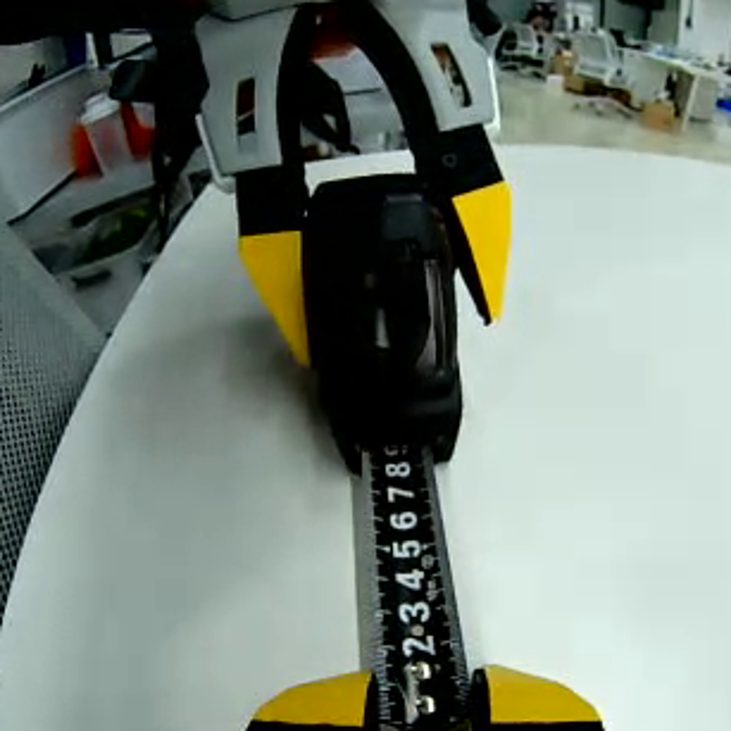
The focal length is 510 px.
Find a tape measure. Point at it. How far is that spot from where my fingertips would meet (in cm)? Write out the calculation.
Where the fingertips would meet: pixel (441, 648), depth ≈ 12.5 cm
Tape measure: pixel (413, 639), depth ≈ 12.3 cm
Ahead = object depth - fingertip depth = 12.3 - 12.5 = -0.2 cm
Right of the fingertips ≈ -0.8 cm
Down from the fingertips ≈ -0.4 cm
Distance = √(ahead² + right² + down²) = √((-0.2)² + (-0.8)² + (-0.4)²) = 0.9 cm
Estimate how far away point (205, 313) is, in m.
0.27
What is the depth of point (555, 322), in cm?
24.6
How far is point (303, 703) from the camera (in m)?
0.08
